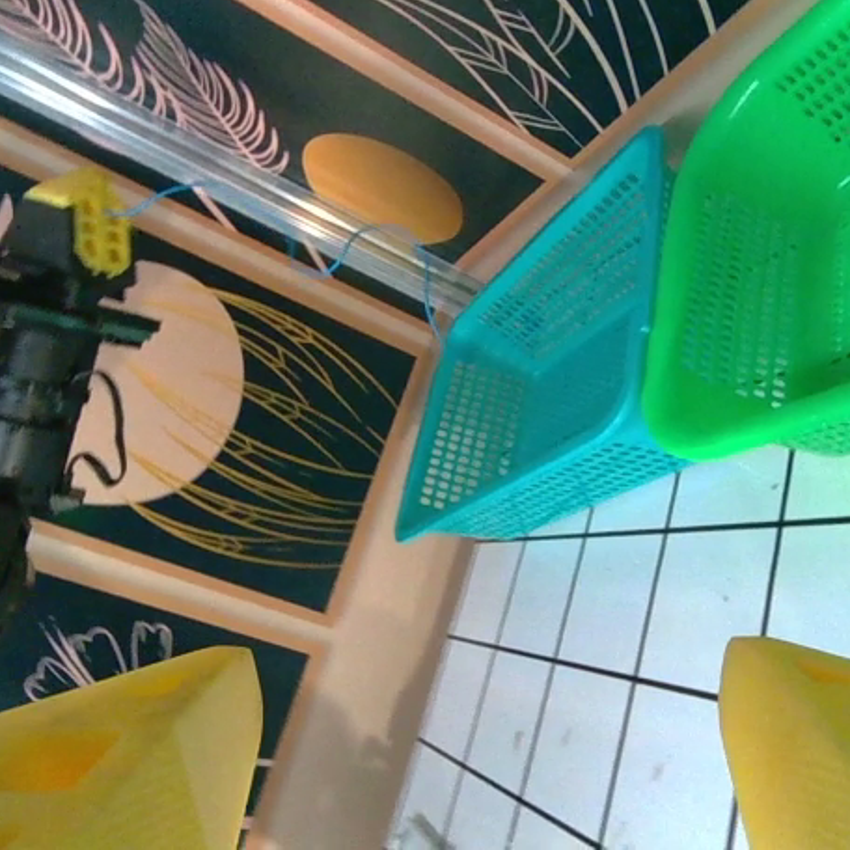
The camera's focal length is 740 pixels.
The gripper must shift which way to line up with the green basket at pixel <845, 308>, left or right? The answer is right.
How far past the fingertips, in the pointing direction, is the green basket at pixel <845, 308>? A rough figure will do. About 35 centimeters along the axis.
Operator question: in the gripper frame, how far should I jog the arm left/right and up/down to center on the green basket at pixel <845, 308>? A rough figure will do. It's 22 centimeters right and 7 centimeters down.
